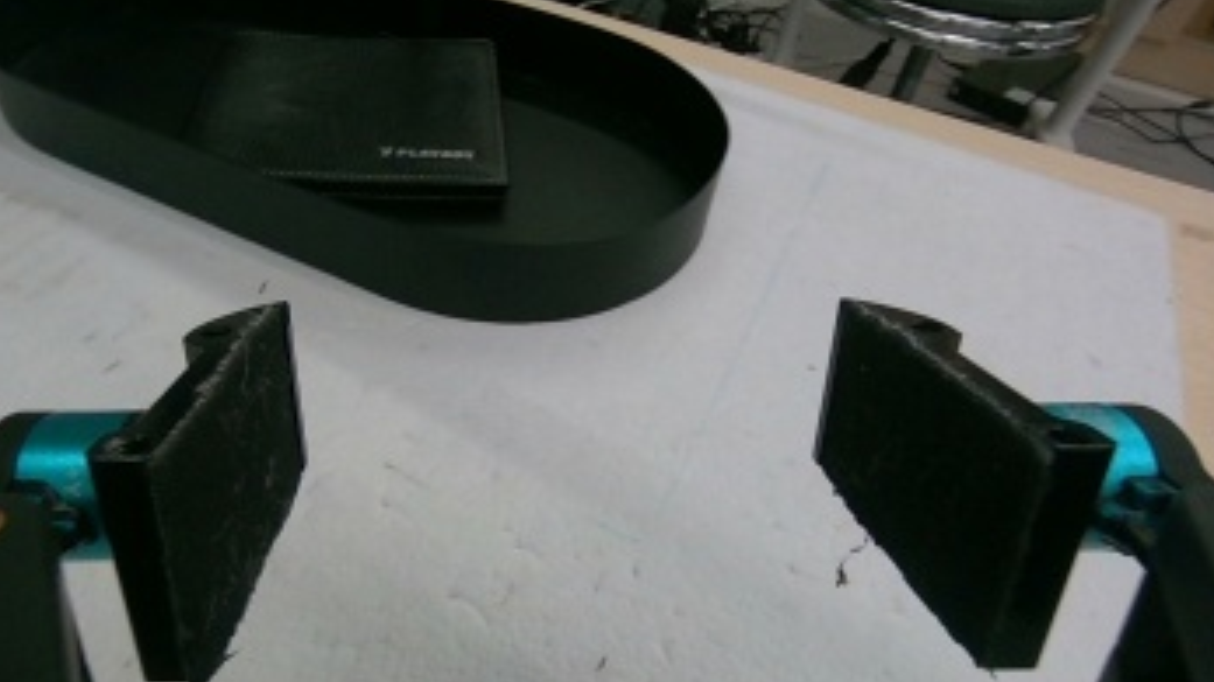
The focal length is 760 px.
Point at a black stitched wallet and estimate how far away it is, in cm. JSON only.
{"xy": [355, 117], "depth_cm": 27.5}
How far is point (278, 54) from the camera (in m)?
0.300
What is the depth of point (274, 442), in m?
0.107
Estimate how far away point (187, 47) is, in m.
0.337
